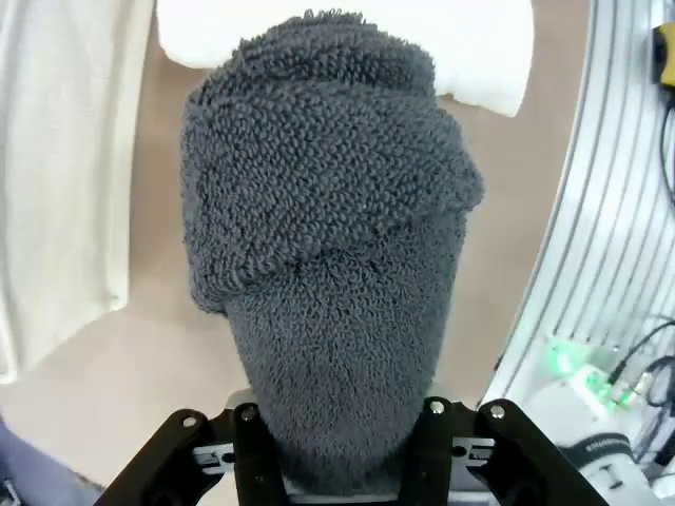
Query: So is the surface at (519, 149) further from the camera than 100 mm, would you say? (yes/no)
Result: Yes
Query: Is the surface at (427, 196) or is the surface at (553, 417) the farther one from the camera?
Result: The surface at (553, 417) is the more distant one.
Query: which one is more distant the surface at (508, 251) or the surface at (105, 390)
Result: the surface at (105, 390)
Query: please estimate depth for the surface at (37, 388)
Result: The depth is 354 mm.
